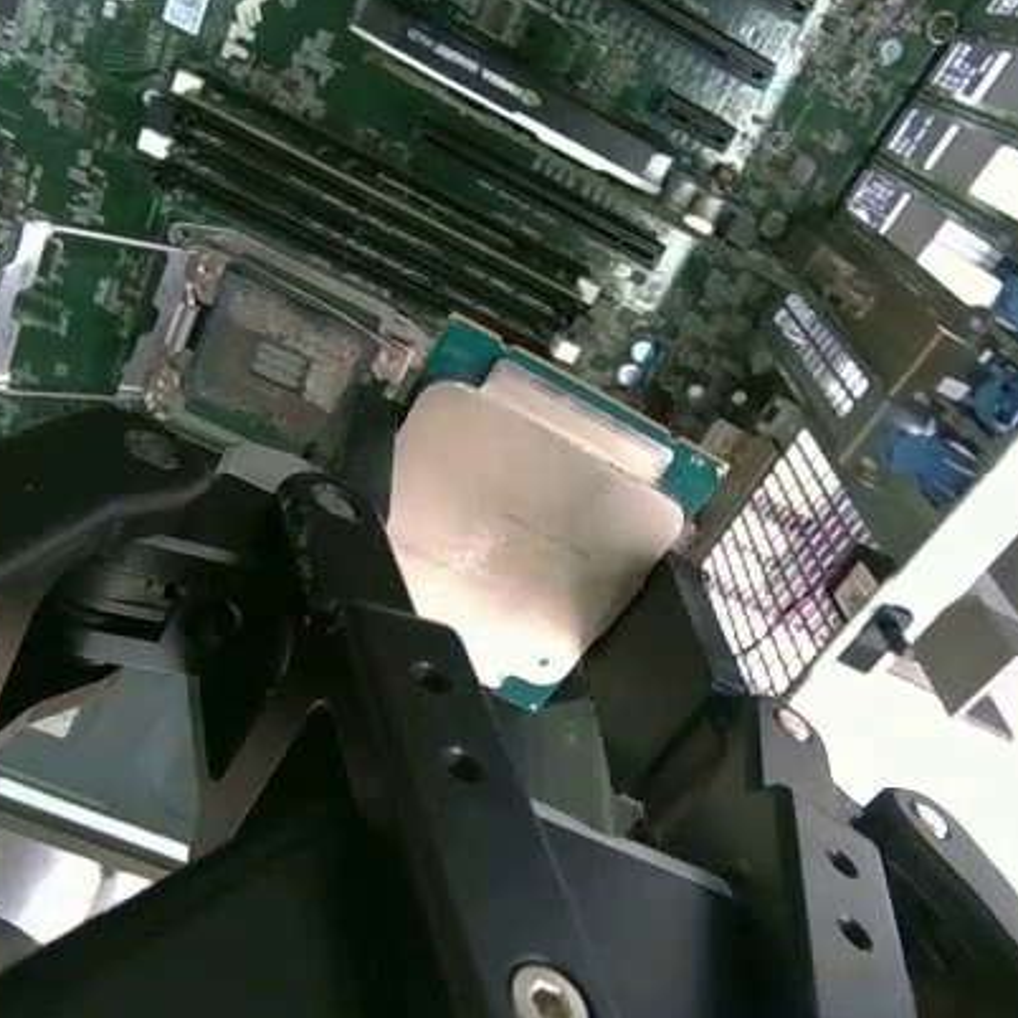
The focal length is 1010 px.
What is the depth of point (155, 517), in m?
0.10
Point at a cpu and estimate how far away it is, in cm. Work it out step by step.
Location: (538, 538)
Edges: (394, 452), (635, 592)
Size in pixels = √((635 - 394)² + (592 - 452)²) = 279 px
True size ≈ 4.2 cm
Depth = focal length × true size / size in pixels = 1010 × 4.2 / 279 = 15.2 cm
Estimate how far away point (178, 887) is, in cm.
6.7
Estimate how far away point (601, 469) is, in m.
0.14
